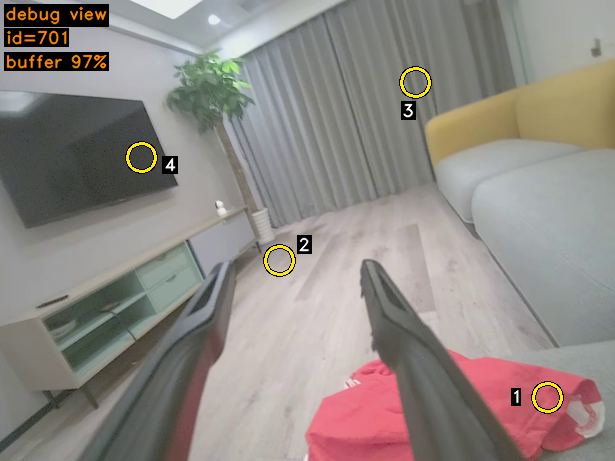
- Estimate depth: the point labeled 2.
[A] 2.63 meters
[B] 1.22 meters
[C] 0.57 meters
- A
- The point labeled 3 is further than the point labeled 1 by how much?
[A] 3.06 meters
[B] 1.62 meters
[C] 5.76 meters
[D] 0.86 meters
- A
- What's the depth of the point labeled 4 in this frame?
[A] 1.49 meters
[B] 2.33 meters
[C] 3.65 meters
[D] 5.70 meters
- B
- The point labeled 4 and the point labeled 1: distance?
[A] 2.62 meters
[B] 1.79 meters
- A
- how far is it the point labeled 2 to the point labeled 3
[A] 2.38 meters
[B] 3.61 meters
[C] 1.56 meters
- A
